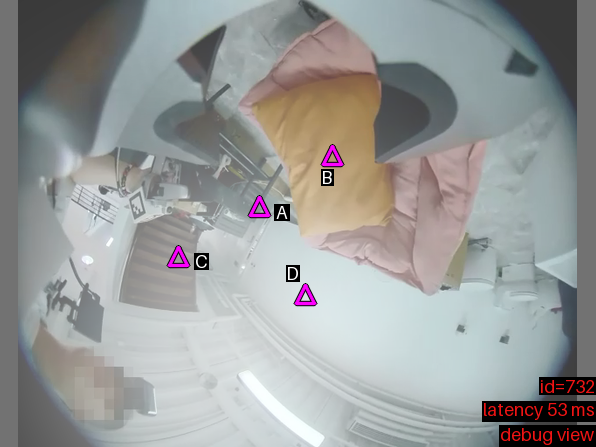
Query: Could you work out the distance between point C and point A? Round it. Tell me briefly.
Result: Somewhere around 8 ft.
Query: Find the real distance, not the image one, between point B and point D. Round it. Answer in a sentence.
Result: The distance is about 8 ft.
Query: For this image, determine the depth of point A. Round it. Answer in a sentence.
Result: It's roughly 4 ft from the lens.
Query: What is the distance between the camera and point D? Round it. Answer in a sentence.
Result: I'd estimate 8 ft.
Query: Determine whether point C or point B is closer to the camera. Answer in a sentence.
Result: I'd say point B.
